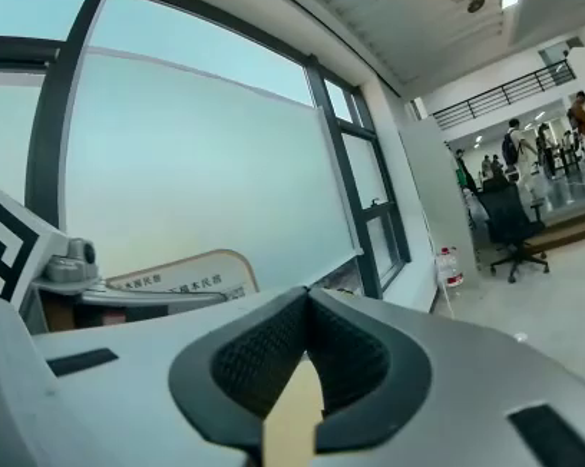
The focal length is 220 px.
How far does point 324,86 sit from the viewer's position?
1.578 metres

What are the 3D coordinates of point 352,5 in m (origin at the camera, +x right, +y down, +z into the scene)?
(0.507, -1.973, 1.184)

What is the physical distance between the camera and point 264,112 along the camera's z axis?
1.182m

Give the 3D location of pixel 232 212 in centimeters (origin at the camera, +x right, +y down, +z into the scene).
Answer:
(-27.4, -9.0, 98.4)

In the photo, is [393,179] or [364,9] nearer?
[364,9]

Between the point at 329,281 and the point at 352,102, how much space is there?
2076 mm

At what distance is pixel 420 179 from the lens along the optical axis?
1974 mm

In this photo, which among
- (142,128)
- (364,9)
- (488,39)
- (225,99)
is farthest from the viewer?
(488,39)

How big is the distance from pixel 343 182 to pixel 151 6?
5.745 feet

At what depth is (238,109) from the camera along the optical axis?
1.051 metres

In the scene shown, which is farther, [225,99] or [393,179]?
[393,179]

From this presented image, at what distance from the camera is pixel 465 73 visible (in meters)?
2.014

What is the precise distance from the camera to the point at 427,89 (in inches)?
96.40

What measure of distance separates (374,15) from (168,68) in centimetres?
196.7

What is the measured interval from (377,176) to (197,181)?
1877 mm

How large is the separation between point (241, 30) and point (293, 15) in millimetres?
404

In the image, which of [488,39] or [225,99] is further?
[488,39]

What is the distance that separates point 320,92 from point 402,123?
4.584 feet

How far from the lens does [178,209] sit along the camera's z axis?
0.813 m

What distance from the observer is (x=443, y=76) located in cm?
219.8

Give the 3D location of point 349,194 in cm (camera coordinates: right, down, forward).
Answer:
(43.1, -29.2, 159.0)

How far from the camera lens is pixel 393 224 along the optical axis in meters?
2.263

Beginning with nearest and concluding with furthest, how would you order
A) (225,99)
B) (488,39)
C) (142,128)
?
(142,128), (225,99), (488,39)
